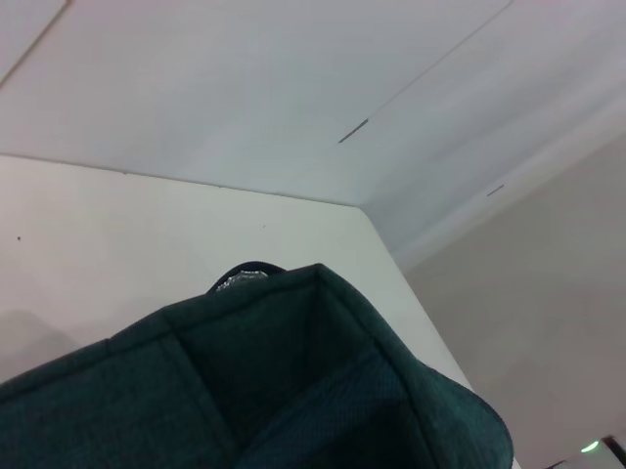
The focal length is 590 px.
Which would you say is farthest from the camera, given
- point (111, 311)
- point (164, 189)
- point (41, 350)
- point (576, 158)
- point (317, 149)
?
point (576, 158)

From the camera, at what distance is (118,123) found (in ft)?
1.43

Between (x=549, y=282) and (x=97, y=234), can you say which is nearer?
(x=97, y=234)

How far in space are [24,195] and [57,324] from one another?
0.318 feet

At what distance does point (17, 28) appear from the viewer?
32.1cm

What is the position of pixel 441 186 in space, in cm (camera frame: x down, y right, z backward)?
(-8.8, 23.0, -101.7)

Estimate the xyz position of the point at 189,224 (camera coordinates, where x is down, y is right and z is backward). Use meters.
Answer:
(-0.012, -0.104, -0.528)

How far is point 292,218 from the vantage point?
0.71 m

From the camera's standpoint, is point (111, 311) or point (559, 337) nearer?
point (111, 311)

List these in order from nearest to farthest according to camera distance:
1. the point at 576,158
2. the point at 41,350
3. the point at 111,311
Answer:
the point at 41,350 → the point at 111,311 → the point at 576,158

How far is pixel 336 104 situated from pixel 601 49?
43.7cm

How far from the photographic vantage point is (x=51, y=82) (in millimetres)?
368

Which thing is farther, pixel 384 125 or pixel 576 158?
pixel 576 158

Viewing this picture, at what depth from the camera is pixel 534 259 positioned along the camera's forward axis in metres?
1.43

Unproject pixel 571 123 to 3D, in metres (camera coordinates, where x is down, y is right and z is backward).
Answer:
(-0.200, 0.464, -1.055)

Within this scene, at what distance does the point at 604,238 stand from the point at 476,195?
0.38 m

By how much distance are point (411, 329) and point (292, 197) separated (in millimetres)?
244

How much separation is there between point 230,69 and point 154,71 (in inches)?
2.42

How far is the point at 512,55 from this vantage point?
670 mm

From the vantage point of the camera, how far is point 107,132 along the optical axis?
43.8cm

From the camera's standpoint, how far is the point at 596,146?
52.40 inches

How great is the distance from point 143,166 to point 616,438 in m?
1.27

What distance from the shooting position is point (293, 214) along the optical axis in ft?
2.35
